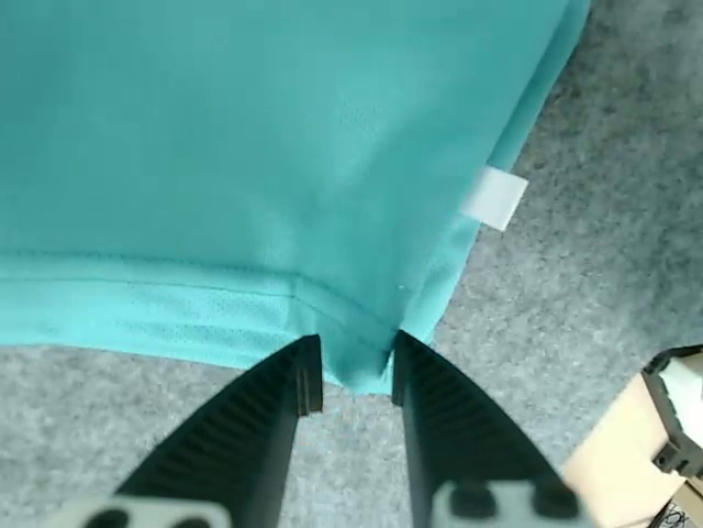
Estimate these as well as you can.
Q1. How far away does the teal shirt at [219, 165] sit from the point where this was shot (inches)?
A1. 4.7 inches.

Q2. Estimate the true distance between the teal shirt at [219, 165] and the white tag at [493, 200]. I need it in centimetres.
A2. 7.0 centimetres.

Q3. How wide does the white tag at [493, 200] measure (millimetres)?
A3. 13 millimetres.

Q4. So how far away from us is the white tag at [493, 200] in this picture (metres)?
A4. 0.130 metres.

